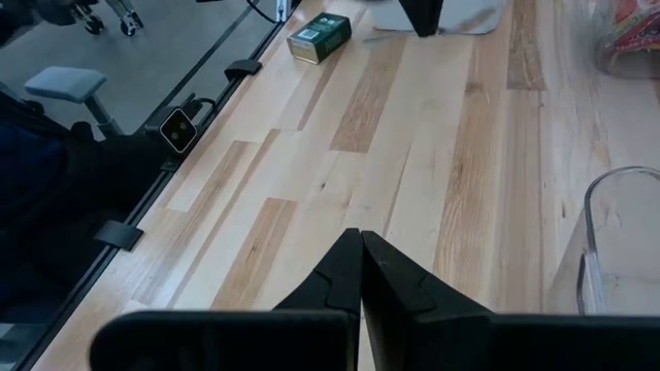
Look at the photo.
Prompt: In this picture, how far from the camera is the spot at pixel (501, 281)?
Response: 253 millimeters

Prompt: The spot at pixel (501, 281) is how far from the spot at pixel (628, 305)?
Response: 77 millimeters

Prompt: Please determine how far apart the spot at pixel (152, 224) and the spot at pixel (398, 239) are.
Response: 269 millimeters

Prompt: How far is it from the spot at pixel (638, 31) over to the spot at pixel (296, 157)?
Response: 356 millimeters

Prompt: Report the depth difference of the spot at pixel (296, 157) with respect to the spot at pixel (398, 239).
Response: 90 millimeters

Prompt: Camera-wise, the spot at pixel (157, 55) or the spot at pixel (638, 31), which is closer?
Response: the spot at pixel (638, 31)

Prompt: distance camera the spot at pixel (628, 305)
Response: 225 millimeters

